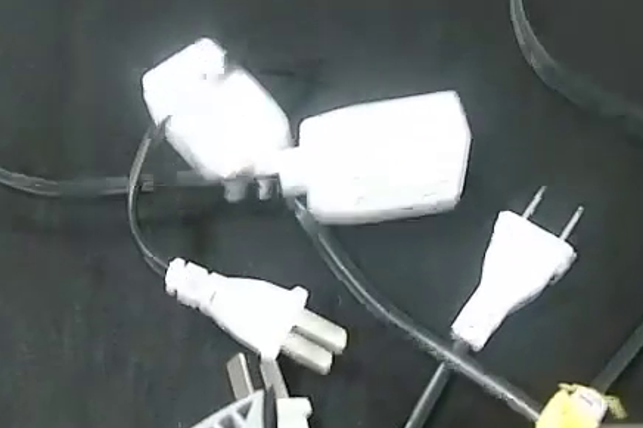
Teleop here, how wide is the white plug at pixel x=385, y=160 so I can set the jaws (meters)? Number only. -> 0.036
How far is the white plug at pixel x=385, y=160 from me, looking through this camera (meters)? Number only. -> 0.202
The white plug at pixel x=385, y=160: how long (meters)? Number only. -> 0.059
